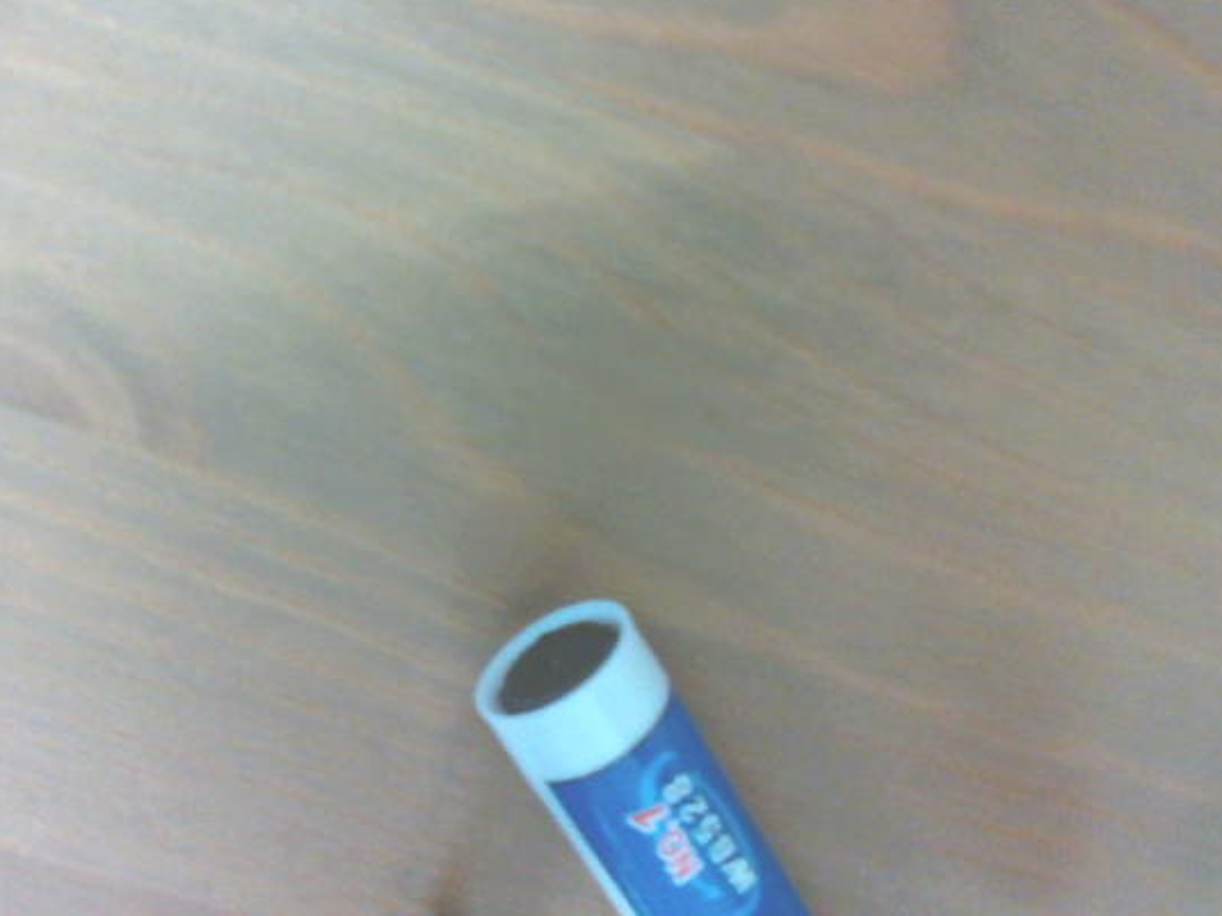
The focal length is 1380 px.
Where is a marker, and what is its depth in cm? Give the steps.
Position in the image: (581, 704)
Edge pixels: (567, 833), (704, 747)
Span in the image = √((704 - 567)² + (833 - 747)²) = 162 px
True span ≈ 1.5 cm
Distance from the camera = focal length · true span / span in the image = 1380 · 1.5 / 162 = 12.8 cm
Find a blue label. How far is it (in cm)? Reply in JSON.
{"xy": [661, 814], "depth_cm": 12.5}
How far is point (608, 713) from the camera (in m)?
0.123
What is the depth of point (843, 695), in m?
0.143
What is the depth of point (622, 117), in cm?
12.5
